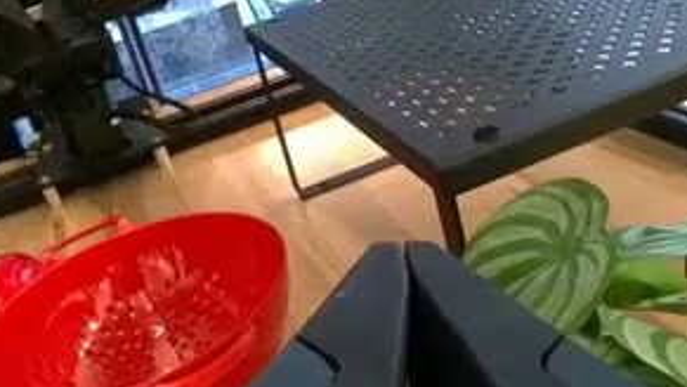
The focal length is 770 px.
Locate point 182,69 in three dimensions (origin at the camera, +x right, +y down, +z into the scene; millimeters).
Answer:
(-758, -588, 3572)

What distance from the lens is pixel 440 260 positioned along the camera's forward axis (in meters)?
0.098

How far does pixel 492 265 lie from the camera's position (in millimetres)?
204

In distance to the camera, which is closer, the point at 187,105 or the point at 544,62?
the point at 544,62

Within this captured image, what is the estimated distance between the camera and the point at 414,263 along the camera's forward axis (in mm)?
98

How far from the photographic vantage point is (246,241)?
392mm

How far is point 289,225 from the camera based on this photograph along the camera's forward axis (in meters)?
0.547

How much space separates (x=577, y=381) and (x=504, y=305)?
1.8 centimetres

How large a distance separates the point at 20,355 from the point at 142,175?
0.372 metres

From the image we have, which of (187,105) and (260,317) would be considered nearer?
(260,317)

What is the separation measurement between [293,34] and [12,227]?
36.2cm

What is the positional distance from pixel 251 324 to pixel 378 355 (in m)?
0.241

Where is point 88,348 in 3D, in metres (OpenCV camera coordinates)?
(-0.127, 0.076, 0.385)

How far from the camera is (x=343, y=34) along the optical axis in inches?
17.16

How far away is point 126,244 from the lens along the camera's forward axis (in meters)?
0.414

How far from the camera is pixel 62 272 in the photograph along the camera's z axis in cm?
39.9

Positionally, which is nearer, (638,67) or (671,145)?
(638,67)

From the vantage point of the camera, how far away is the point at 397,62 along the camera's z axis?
1.173 ft

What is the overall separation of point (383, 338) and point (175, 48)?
3622mm

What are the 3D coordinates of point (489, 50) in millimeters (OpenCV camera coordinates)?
(66, -65, 342)

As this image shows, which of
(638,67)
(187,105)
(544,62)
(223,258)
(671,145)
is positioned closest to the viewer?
(638,67)

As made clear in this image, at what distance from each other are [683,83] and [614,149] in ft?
0.872

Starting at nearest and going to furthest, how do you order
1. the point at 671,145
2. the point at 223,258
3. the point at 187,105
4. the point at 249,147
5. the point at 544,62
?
1. the point at 544,62
2. the point at 223,258
3. the point at 671,145
4. the point at 249,147
5. the point at 187,105
